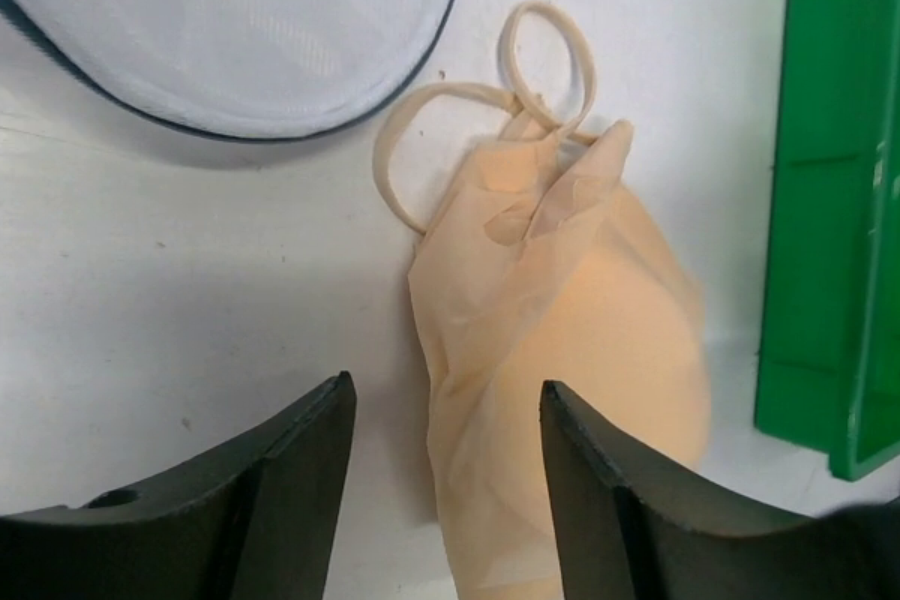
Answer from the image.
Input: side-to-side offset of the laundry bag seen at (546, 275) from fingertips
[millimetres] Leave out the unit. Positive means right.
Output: 31
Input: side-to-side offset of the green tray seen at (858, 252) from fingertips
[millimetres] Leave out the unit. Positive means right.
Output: 216
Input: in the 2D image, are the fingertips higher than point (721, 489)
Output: yes
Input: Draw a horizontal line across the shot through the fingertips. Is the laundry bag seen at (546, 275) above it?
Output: yes
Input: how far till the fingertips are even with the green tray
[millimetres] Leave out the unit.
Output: 151
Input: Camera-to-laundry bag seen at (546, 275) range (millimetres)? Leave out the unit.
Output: 193
